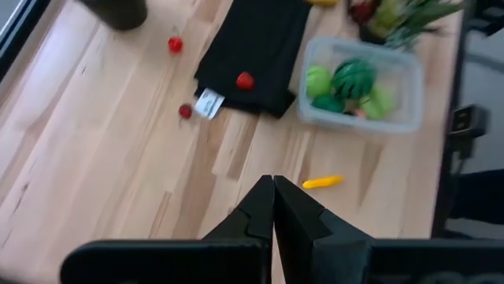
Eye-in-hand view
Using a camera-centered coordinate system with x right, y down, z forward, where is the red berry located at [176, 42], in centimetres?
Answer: (-12.9, -16.8, 42.2)
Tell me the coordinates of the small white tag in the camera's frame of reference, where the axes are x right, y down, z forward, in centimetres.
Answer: (-7.1, -7.3, 41.9)
